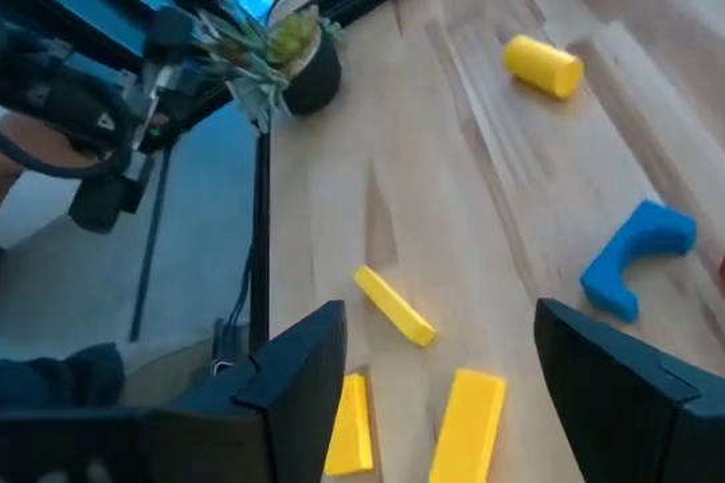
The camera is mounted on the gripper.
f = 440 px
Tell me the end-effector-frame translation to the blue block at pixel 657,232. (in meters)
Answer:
0.128m to the right, 0.023m down and 0.129m forward.
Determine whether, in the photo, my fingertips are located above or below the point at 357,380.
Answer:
Above.
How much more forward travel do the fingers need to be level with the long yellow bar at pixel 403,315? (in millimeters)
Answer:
Around 161mm.
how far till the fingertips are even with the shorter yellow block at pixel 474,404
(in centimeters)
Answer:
Around 10.9cm.
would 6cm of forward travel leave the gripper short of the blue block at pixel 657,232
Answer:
Yes.
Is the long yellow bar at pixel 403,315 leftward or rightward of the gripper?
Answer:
Left.
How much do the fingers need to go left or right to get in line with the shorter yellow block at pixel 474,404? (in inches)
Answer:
1.2in to the right.
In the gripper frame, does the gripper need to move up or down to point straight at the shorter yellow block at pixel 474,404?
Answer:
Down.
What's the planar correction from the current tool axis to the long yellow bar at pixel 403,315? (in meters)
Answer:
0.011m to the left and 0.094m down.
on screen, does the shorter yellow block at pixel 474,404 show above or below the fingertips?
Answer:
Below.
